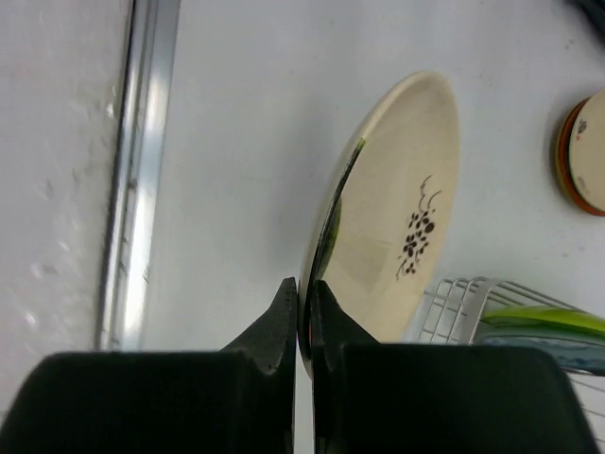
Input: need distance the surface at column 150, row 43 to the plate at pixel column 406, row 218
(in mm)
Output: 271 millimetres
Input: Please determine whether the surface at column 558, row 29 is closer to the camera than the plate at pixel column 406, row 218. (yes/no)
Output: no
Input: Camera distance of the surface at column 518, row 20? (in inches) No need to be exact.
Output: 17 inches
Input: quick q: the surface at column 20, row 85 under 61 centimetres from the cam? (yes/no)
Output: yes
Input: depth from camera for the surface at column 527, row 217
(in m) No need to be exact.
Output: 0.46 metres
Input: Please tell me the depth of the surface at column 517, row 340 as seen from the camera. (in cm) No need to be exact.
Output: 33 centimetres
